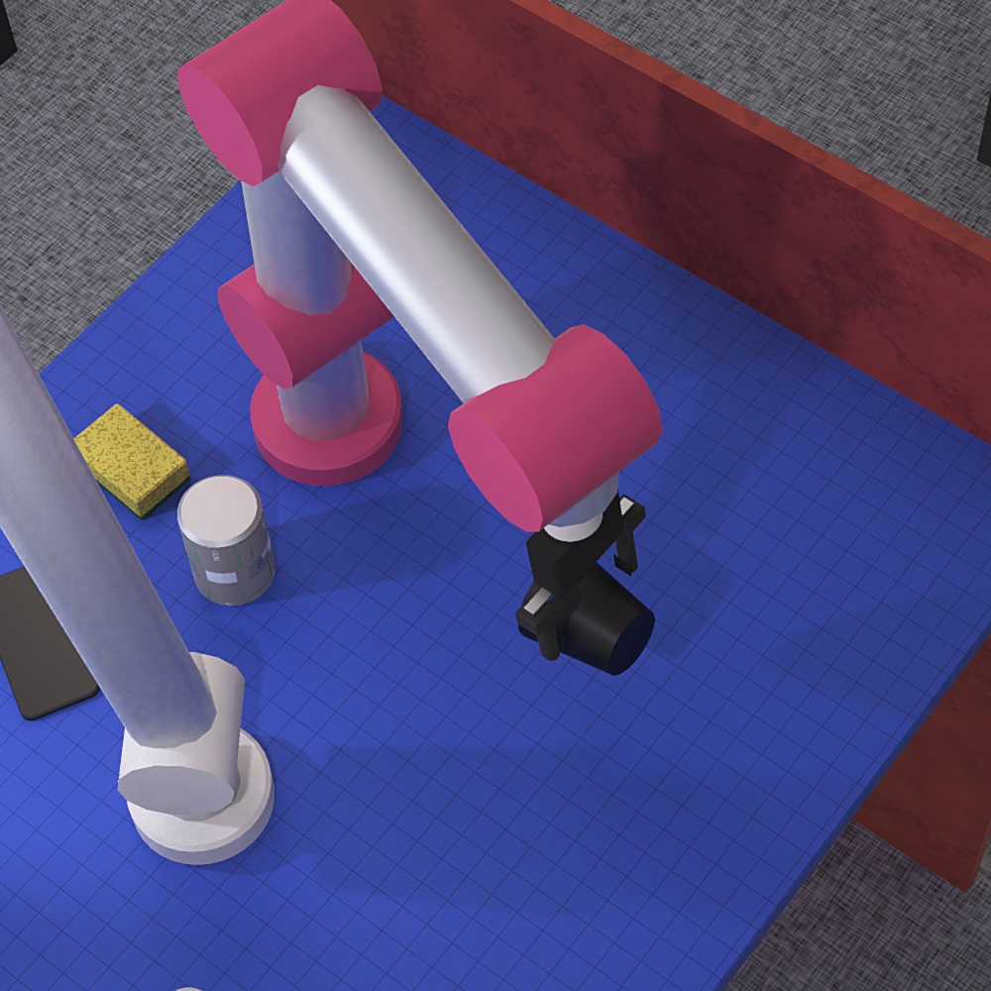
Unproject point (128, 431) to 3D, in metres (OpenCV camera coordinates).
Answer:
(-0.339, -0.059, 2.231)

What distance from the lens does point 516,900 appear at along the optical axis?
6.585 ft

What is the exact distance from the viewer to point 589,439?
172.7 cm

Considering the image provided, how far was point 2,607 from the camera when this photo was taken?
2.164 metres

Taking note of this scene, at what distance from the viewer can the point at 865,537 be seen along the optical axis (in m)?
2.180

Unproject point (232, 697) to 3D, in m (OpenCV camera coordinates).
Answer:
(-0.212, 0.163, 1.951)

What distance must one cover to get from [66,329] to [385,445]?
1351 mm

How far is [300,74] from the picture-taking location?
1804 mm

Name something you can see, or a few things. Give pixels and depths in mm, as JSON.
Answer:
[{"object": "can", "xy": [226, 539], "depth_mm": 2075}, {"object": "cup", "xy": [600, 622], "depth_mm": 1956}]

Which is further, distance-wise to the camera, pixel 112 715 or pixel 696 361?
pixel 696 361

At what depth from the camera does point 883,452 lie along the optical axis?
2228 mm

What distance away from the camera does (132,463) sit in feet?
7.258

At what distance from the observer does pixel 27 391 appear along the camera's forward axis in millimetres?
1528

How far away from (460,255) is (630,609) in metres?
0.355

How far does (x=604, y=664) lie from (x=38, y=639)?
527mm

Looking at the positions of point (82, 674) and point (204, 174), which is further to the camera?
point (204, 174)

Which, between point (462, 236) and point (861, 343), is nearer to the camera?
point (462, 236)

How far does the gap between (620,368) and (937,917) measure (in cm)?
141.6
